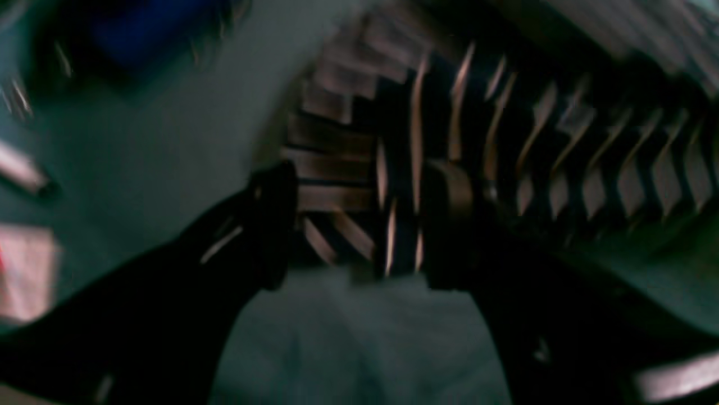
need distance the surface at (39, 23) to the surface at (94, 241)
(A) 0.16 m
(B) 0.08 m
A
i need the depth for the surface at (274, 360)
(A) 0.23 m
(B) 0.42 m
A
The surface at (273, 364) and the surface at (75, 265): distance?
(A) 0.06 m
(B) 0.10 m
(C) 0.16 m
C
